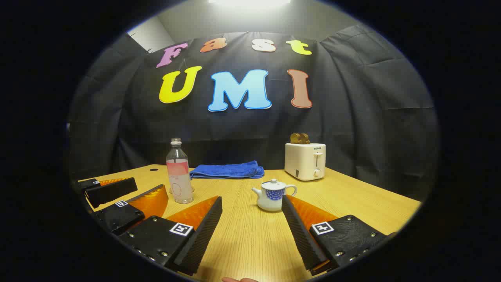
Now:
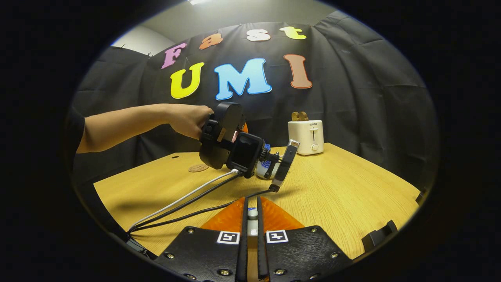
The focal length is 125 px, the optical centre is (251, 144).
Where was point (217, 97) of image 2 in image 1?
[210, 107]
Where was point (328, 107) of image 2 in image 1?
[326, 129]
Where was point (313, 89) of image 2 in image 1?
[312, 110]
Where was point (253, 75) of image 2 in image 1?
[253, 87]
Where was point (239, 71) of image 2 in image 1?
[238, 81]
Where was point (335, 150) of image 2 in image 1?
[336, 176]
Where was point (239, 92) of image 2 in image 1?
[235, 105]
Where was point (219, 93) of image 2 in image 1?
[212, 103]
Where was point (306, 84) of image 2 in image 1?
[306, 103]
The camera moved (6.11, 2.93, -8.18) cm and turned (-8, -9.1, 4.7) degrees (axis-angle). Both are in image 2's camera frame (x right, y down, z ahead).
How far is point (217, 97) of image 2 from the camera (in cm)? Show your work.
Same point in image 1: (210, 107)
Lens distortion: too large to triangulate
Estimated depth ≈ 71.0 cm
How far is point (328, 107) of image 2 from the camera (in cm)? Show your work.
Same point in image 1: (326, 129)
Lens distortion: too large to triangulate
Estimated depth ≈ 64.2 cm
